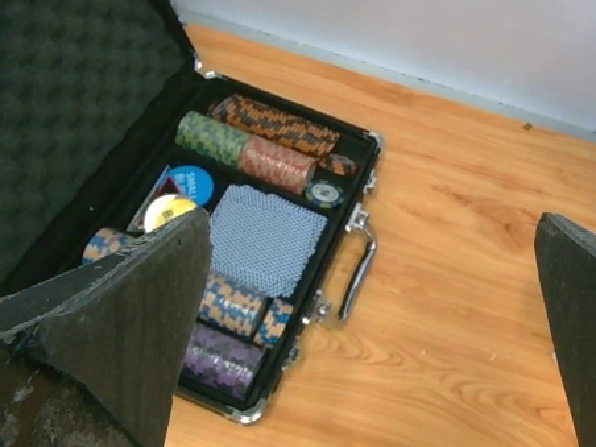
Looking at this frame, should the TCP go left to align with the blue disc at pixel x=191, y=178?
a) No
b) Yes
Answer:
b)
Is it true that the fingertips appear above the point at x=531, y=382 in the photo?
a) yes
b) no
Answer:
a)
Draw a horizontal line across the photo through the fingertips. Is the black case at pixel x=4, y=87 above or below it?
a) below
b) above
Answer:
b)
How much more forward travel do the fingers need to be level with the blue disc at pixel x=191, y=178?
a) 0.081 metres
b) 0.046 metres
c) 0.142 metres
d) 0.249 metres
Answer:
d)
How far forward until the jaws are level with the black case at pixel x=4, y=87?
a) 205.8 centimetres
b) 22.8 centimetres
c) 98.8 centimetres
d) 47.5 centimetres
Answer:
b)
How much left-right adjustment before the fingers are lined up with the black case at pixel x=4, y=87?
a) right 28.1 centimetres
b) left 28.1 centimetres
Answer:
b)
